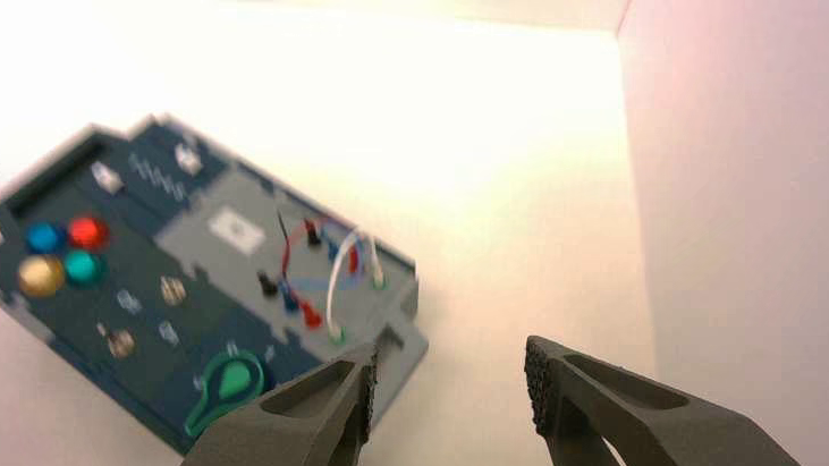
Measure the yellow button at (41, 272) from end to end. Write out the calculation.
True size ≈ 3.4 cm
Endpoints: (41, 256), (41, 297)
Size in the image = 297 - 256 = 41 px
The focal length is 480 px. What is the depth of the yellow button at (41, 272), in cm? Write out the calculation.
Depth = focal length × true size / size in the image = 480 × 3.4 / 41 = 39.8 cm
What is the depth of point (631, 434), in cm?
8.5
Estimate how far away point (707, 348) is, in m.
0.40
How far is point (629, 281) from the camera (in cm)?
50.7
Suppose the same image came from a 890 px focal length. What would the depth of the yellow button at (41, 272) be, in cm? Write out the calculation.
Depth = focal length × true size / size in the image = 890 × 3.4 / 41 = 73.8 cm
